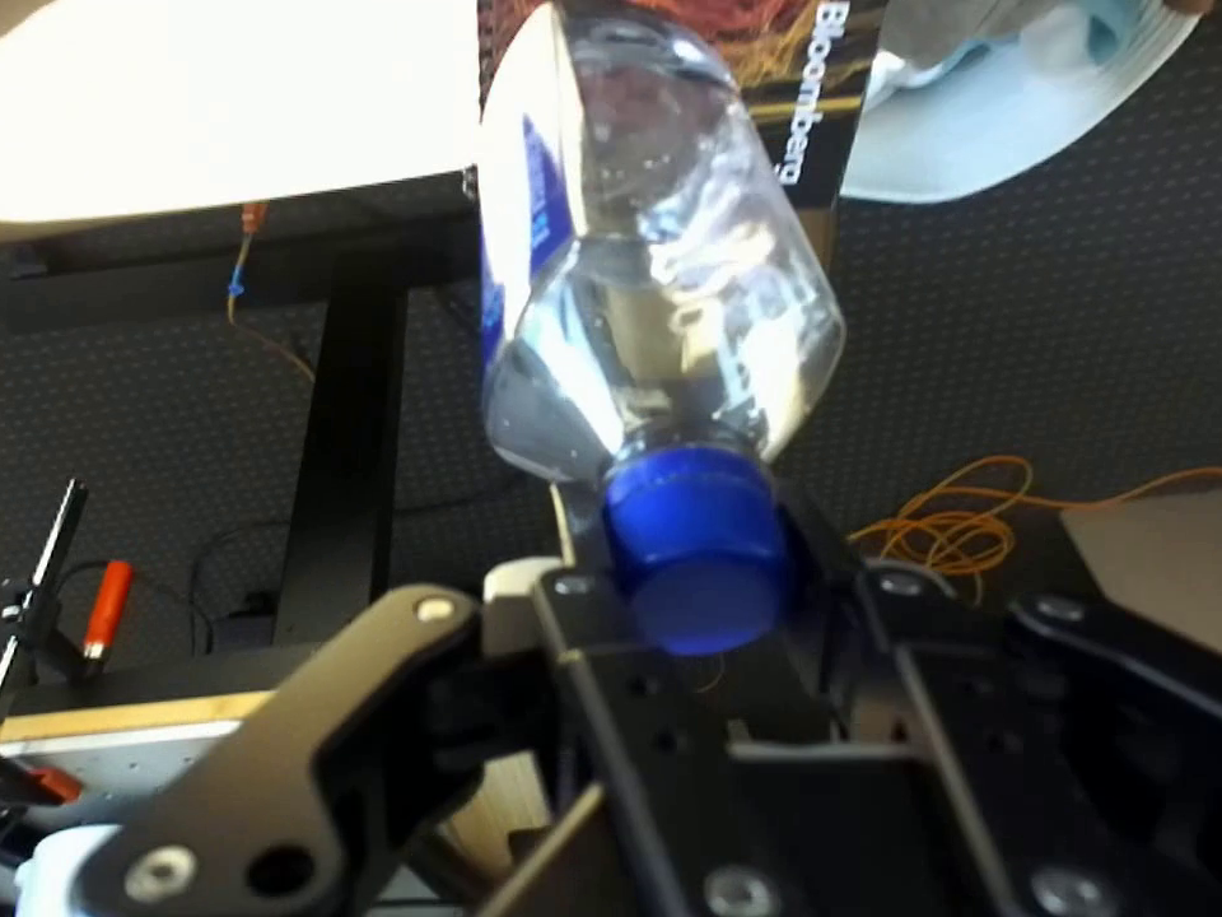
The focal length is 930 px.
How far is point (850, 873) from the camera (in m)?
0.081
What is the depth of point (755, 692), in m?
2.077
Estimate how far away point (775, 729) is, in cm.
219.1
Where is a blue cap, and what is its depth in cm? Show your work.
Pixel: (699, 549)
Edges: (678, 447), (722, 652)
Span in the image = sqrt((722 - 678)^2 + (652 - 447)^2) = 210 px
Physical span ≈ 3.6 cm
Depth = focal length * physical span / span in the image = 930 * 3.6 / 210 = 15.9 cm
